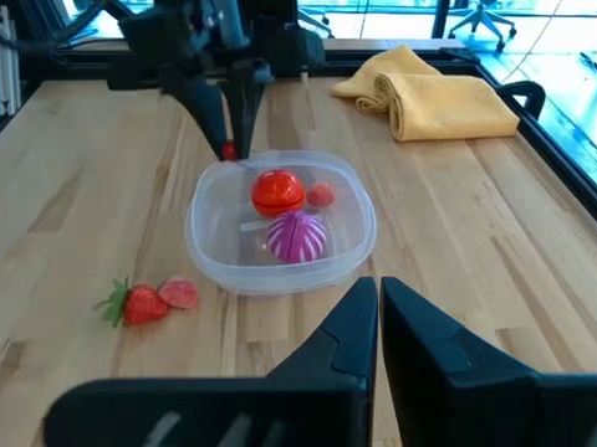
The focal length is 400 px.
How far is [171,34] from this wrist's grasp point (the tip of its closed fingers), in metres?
0.260

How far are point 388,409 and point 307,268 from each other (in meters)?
0.131

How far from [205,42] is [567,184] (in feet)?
1.505

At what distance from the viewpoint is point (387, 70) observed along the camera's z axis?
2.180 ft

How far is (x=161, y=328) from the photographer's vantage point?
1.154 ft

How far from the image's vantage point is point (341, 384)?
35mm

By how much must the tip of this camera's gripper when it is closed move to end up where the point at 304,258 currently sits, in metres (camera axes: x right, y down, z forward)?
(-0.017, 0.014, 0.265)

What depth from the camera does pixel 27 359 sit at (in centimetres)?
33.5

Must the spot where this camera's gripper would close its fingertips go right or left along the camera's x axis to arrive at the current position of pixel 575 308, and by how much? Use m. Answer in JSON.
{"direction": "right", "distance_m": 0.238}

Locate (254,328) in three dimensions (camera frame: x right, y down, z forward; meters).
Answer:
(-0.037, 0.090, 0.350)

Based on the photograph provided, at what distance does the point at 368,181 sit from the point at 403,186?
0.142 feet

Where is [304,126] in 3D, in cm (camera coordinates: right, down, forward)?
(1.0, -14.3, 59.4)

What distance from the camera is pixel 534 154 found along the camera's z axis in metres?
0.538

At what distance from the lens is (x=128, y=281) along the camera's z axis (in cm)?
38.9

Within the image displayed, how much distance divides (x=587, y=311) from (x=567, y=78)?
337.7 centimetres

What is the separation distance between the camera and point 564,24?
3.251 meters

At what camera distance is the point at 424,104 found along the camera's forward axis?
0.571 m

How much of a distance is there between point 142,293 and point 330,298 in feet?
0.526

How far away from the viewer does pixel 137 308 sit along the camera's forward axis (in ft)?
1.136

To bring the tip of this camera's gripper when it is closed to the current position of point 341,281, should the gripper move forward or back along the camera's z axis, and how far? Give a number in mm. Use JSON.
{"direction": "forward", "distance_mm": 269}

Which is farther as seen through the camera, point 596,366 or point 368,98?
point 368,98

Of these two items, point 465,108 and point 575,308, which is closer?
point 575,308

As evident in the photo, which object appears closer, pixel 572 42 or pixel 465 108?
pixel 465 108

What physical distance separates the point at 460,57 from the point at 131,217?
0.651 m

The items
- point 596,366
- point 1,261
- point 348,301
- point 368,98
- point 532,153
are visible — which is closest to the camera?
point 348,301

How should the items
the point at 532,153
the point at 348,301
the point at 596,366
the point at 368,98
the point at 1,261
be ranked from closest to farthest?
the point at 348,301 < the point at 596,366 < the point at 1,261 < the point at 532,153 < the point at 368,98

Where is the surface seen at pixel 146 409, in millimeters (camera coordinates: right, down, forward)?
(-13, 17, 37)
